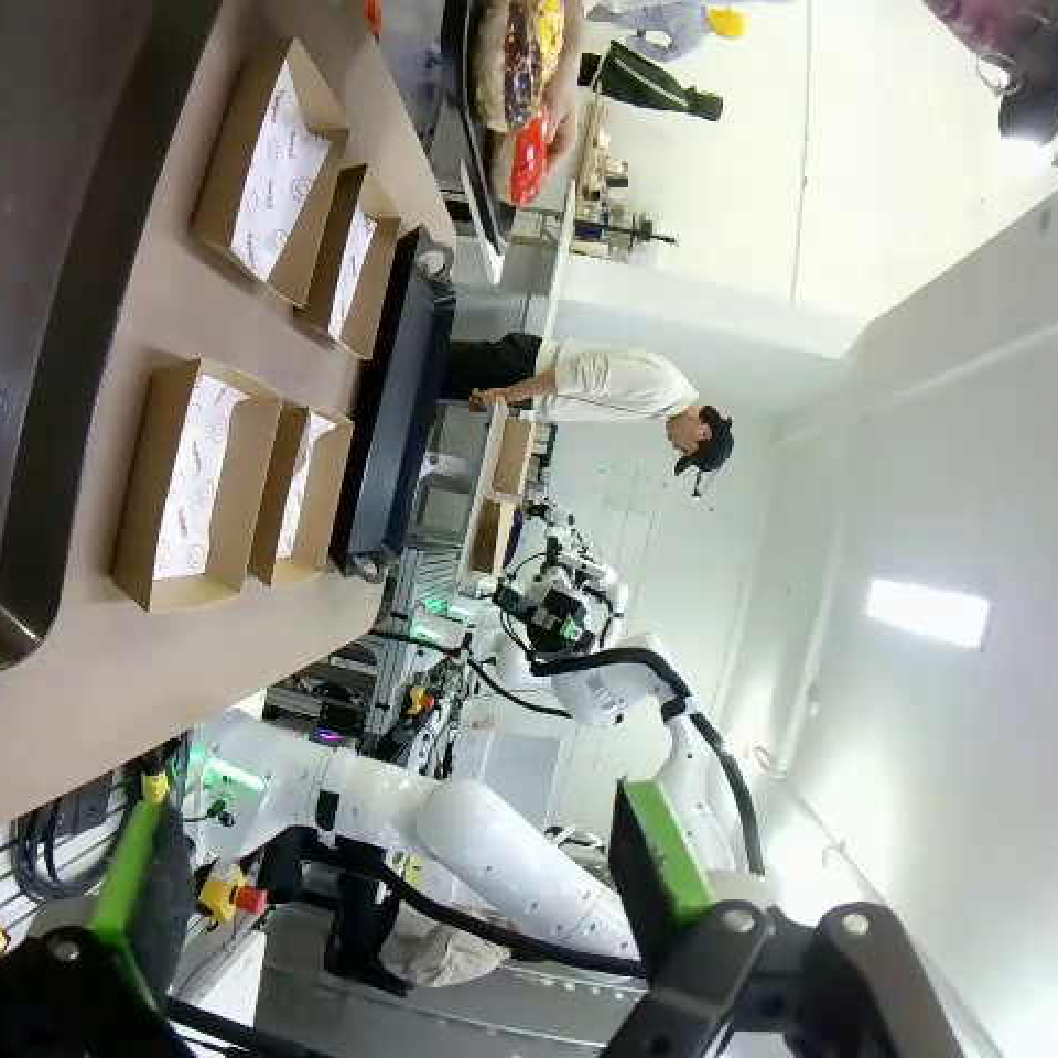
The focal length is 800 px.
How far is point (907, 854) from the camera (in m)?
2.319
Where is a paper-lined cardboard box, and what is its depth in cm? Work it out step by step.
Pixel: (192, 508)
Endpoints: (170, 608), (221, 364)
Size in pixels = sqrt((221 - 170)**2 + (608 - 364)**2) = 249 px
Physical size ~ 16.2 cm
Distance from the camera = focal length * physical size / size in pixels = 800 * 16.2 / 249 = 52.0 cm
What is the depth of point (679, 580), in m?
4.554
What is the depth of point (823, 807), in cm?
310.6
